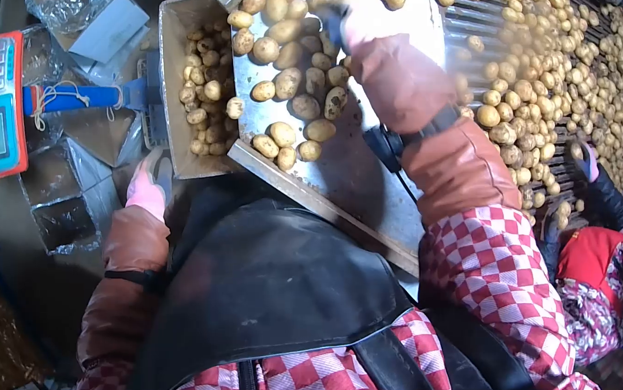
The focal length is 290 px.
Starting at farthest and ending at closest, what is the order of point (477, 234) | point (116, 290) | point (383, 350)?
point (116, 290), point (477, 234), point (383, 350)

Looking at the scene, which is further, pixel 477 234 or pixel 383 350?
pixel 477 234

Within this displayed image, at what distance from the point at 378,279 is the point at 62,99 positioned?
70.6cm

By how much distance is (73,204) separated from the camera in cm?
100.0

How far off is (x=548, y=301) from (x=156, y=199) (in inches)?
20.87

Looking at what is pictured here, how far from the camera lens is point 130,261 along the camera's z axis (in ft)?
1.154

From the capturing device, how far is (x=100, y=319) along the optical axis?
0.274 metres

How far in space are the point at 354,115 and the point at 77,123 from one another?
122.6 centimetres

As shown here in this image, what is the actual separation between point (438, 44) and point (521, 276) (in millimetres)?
519

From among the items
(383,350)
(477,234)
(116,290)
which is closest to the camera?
(383,350)

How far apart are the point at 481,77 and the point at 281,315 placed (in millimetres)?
662

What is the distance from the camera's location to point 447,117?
11.72 inches

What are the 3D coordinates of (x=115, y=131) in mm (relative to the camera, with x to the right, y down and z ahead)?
(-837, -250, 984)

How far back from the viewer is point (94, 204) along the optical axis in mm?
984

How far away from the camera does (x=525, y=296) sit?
157mm

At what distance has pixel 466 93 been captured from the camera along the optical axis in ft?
1.704

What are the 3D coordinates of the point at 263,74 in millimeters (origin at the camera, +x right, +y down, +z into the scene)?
(-87, -220, 483)

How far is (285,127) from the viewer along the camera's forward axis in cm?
49.2

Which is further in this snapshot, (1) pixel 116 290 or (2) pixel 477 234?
(1) pixel 116 290

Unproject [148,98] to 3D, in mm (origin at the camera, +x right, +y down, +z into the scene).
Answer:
(-538, -308, 789)

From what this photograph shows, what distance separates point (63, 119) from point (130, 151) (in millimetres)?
376

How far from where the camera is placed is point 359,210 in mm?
589
